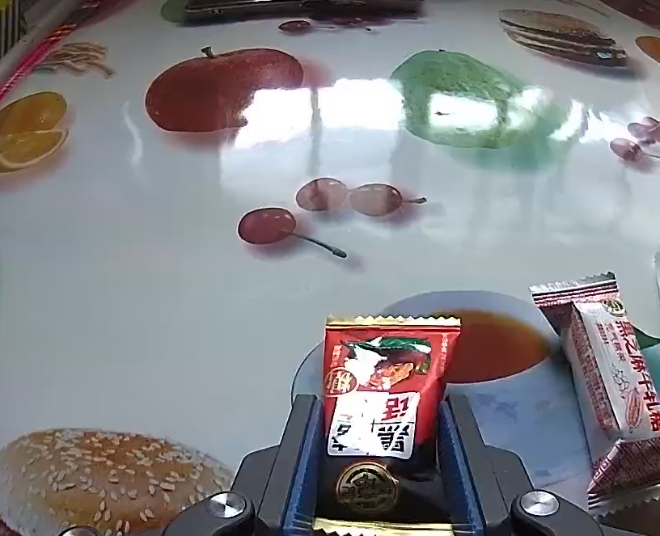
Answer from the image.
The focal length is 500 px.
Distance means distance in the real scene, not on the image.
Q: How distant is the spot at pixel (646, 103) from the spot at pixel (281, 487)?
A: about 28.2 centimeters
Q: The spot at pixel (383, 192) from the spot at pixel (528, 264), distance?
A: about 6.1 centimeters
Q: quick check: the spot at pixel (281, 487) or the spot at pixel (152, 428) closer to cam?
A: the spot at pixel (281, 487)
Q: Of the spot at pixel (528, 264) and the spot at pixel (244, 494), which lies nearer to the camera?
A: the spot at pixel (244, 494)
Q: Which lies at a shorter distance from the camera: the spot at pixel (383, 192) or the spot at pixel (646, 103)?
A: the spot at pixel (383, 192)
Q: How far from the spot at pixel (152, 428) is the spot at pixel (522, 66)?
A: about 25.9 centimeters
